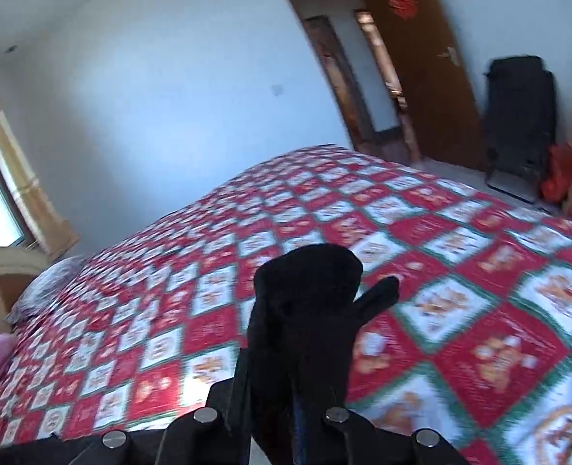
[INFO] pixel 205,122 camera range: 227 cm
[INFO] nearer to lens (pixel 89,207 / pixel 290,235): pixel 290,235
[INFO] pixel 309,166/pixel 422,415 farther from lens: pixel 309,166
